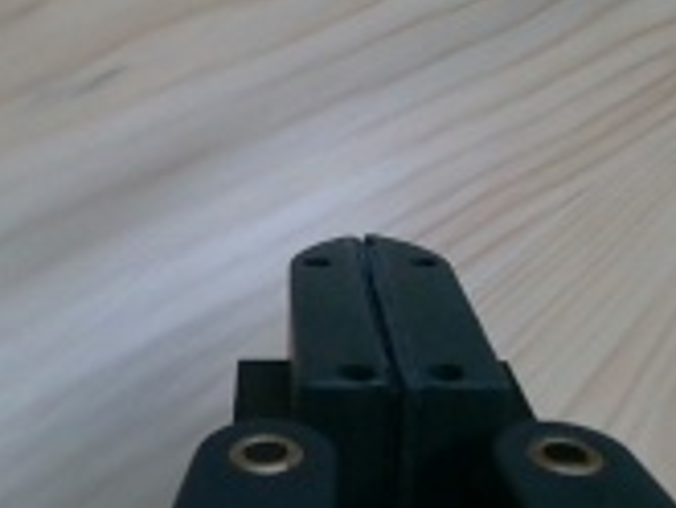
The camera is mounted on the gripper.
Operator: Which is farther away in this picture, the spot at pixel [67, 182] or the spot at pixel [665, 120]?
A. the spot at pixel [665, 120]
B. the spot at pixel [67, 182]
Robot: A
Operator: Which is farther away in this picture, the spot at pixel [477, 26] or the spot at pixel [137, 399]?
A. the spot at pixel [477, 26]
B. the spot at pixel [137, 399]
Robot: A
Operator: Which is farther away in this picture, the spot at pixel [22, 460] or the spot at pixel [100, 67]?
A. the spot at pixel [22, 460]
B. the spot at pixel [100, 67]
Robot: B
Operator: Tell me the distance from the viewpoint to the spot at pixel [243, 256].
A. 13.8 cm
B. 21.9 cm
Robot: A
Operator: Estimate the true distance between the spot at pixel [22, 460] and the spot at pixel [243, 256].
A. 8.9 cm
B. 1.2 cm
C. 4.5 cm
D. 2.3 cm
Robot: C
